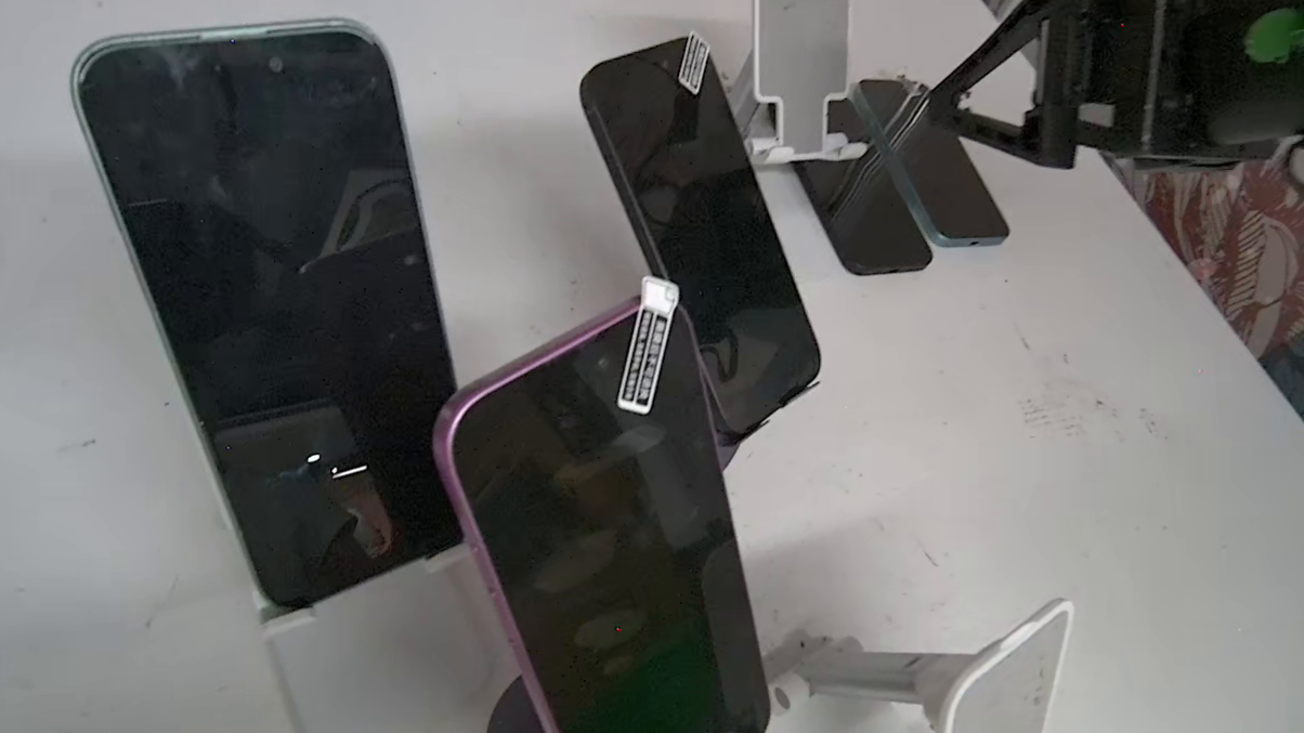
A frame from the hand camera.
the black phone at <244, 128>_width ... 6.9 centimeters
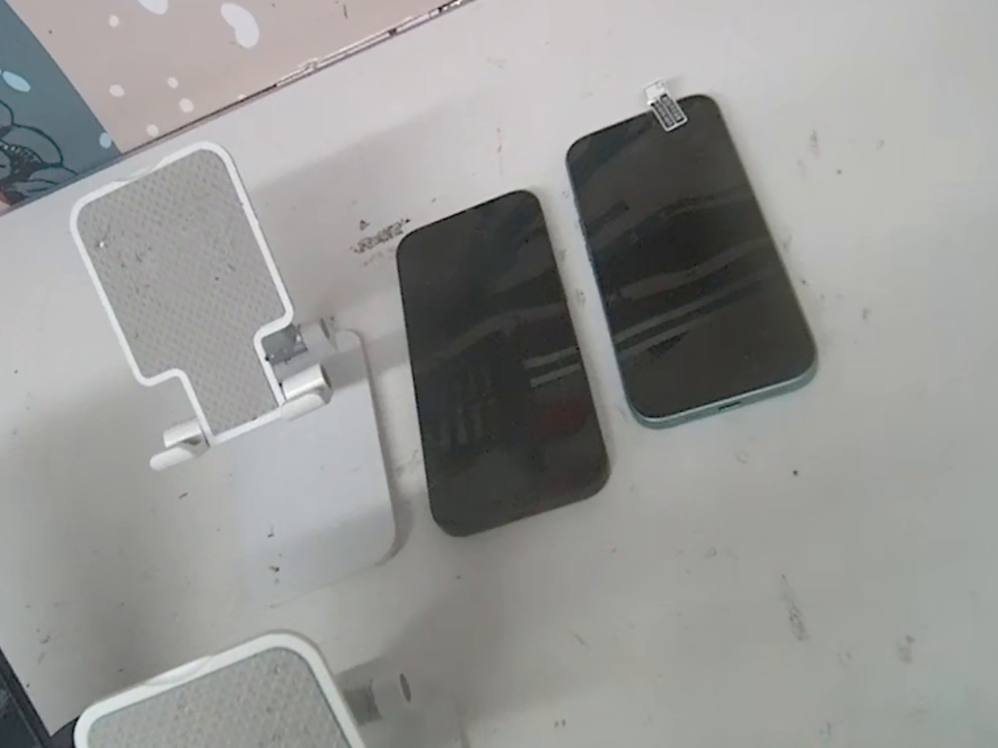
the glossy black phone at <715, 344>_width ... 7.0 centimeters
